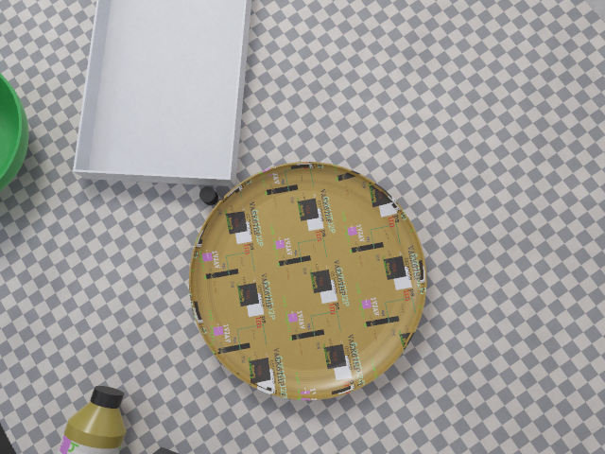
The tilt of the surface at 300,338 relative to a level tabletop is 0 deg.
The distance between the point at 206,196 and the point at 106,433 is 25.6 centimeters.
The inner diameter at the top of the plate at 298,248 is 24.5 centimeters.
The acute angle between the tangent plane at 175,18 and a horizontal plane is 0 deg.
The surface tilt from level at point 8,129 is 14 deg.
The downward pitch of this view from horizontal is 80 deg.
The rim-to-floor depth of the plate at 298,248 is 1.7 centimeters.
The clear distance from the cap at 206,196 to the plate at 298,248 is 0.8 centimeters.
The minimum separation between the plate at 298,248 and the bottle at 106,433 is 9.6 centimeters.
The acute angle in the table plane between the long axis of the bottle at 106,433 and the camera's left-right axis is 74 deg.
